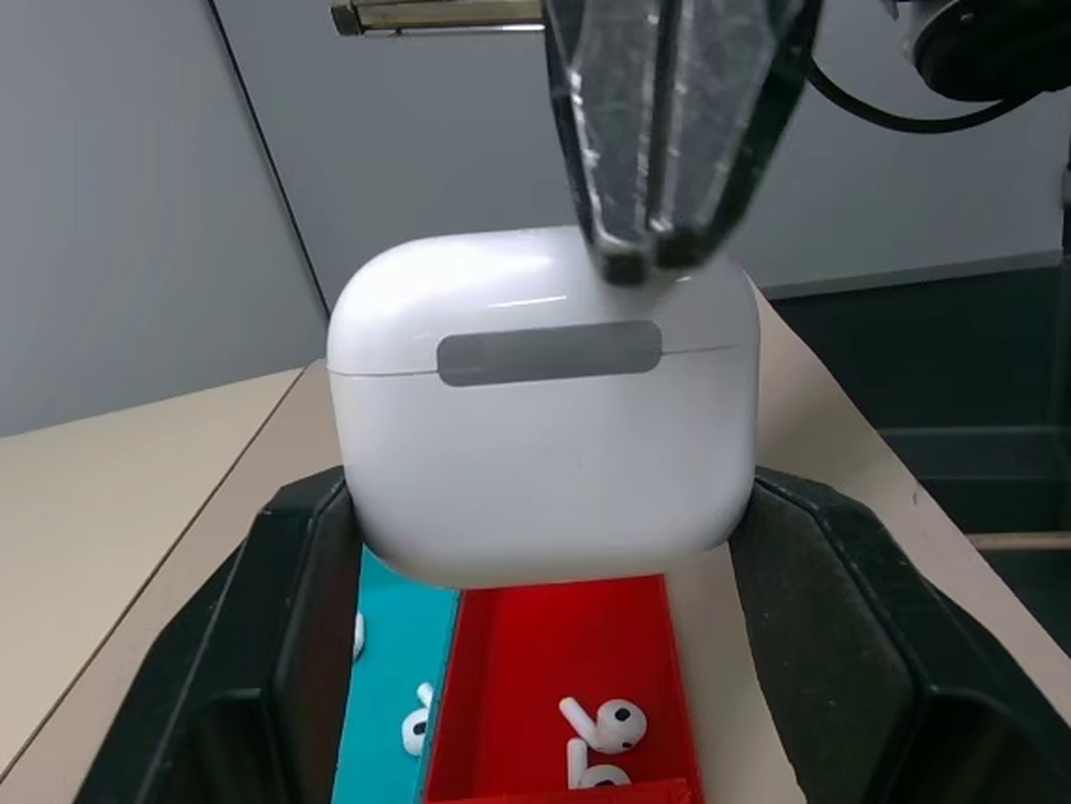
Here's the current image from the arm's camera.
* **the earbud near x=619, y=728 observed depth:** 9.0 in.
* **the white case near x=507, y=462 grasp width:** 1.9 in.
